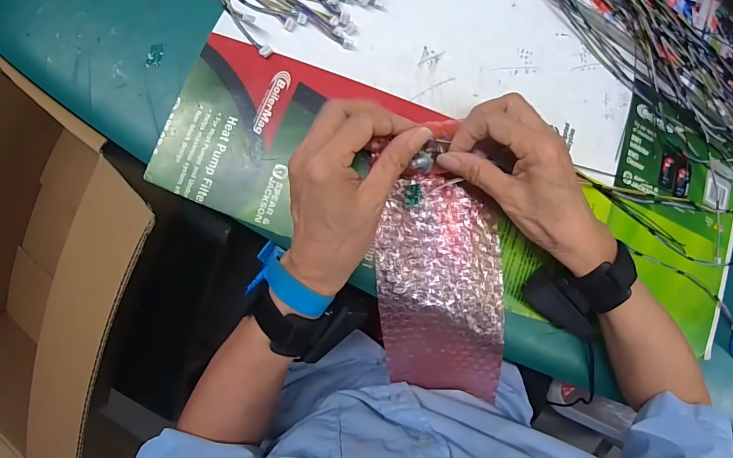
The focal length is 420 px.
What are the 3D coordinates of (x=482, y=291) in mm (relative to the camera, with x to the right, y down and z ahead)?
(90, 50, 321)

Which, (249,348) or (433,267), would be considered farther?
(433,267)

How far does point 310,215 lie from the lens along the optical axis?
0.872 feet

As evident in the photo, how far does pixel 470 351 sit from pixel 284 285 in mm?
166

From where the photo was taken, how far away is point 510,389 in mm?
468

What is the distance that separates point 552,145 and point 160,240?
552mm

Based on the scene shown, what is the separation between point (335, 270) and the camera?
27.6cm

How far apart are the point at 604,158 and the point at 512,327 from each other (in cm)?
18.0

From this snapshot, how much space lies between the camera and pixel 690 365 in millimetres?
265

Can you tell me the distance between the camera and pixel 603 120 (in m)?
0.34

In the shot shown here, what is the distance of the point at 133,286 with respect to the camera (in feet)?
1.91

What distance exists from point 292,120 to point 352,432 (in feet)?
0.79

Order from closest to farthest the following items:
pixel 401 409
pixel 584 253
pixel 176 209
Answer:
pixel 584 253, pixel 401 409, pixel 176 209

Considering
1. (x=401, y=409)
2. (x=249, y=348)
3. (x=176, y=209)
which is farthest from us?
(x=176, y=209)

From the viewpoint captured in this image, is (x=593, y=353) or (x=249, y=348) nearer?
(x=249, y=348)

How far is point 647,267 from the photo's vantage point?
34.0 centimetres

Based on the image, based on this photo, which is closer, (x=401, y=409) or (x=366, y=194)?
(x=366, y=194)

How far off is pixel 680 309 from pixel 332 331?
35.0cm

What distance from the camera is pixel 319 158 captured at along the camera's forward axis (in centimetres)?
25.1

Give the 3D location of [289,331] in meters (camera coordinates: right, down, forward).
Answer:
(-0.055, 0.071, 0.283)

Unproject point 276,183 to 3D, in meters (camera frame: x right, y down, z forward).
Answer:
(-0.072, -0.034, 0.325)

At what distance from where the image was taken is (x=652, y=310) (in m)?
0.27

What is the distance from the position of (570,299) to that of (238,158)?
28.4 centimetres
